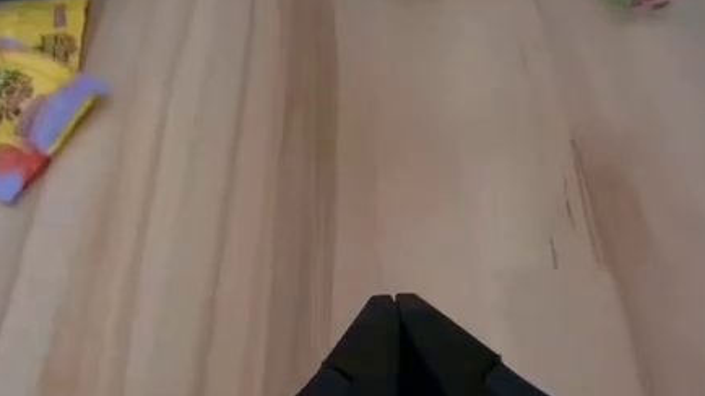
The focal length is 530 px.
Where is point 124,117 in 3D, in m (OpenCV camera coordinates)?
(-0.119, -0.042, 0.274)

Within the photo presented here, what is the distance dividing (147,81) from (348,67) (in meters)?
0.11

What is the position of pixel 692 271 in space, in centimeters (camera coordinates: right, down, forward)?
(13.6, 3.0, 21.2)

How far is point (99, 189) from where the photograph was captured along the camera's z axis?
0.25 metres

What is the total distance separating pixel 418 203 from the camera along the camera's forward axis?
236 millimetres

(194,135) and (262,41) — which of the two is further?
(262,41)

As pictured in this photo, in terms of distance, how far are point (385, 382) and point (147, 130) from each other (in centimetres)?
23.5

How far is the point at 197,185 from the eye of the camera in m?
0.25

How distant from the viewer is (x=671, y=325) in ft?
0.66

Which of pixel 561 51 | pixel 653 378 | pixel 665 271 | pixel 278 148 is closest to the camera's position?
pixel 653 378

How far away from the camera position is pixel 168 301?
216 mm

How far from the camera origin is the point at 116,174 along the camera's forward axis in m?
0.25

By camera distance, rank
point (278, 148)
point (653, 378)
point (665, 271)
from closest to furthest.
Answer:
1. point (653, 378)
2. point (665, 271)
3. point (278, 148)

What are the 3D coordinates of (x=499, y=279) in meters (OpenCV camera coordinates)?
(0.060, 0.034, 0.214)

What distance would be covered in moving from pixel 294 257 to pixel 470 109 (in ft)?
0.38

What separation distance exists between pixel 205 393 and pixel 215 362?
0.01 meters

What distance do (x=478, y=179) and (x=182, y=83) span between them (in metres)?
0.16

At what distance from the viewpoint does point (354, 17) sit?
305mm

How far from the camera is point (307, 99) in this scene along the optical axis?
273 mm

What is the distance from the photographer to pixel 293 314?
0.692 feet

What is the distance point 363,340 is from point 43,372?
181mm

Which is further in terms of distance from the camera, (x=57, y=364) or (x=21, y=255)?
(x=21, y=255)

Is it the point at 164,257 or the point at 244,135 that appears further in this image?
the point at 244,135
